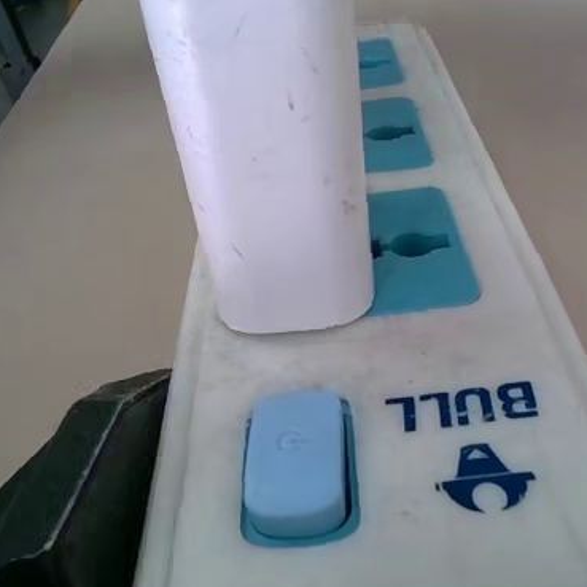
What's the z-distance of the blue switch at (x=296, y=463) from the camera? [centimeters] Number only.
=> 6.9
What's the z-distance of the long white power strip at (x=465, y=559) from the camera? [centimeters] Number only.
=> 6.3
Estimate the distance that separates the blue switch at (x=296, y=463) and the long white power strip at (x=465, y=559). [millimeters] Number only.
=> 20
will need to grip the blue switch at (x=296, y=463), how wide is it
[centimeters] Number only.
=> 1.1
